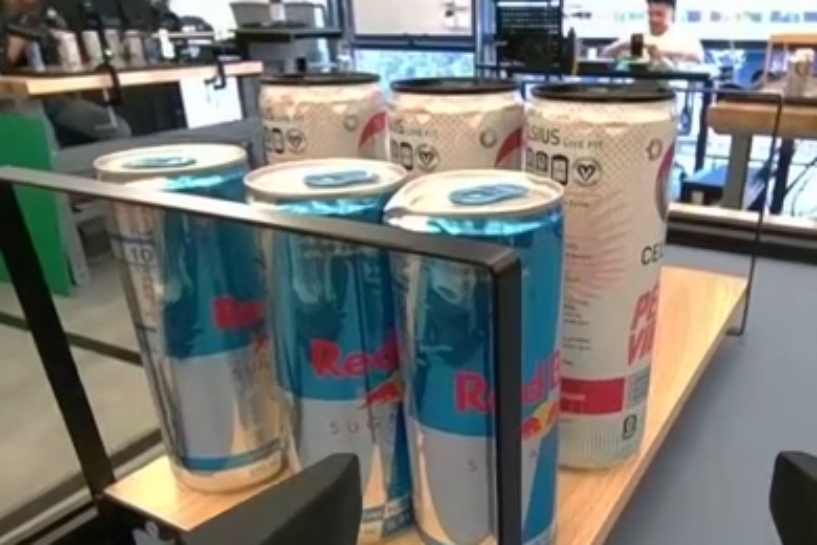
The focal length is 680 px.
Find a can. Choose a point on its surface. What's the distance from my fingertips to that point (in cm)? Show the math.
Where the fingertips would meet: at (565, 485), depth: about 11.0 cm
Can: at (602, 124), depth: about 23.5 cm
Ahead = object depth - fingertip depth = 23.5 - 11.0 = 12.5 cm
Right of the fingertips: about 2.4 cm
Down from the fingertips: about -10.3 cm
Distance = sqrt(ahead^2 + right^2 + down^2) = sqrt(12.5^2 + 2.4^2 + (-10.3)^2) = 16.4 cm
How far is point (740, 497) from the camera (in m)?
0.363
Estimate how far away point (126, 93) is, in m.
3.446
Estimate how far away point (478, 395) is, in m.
0.205
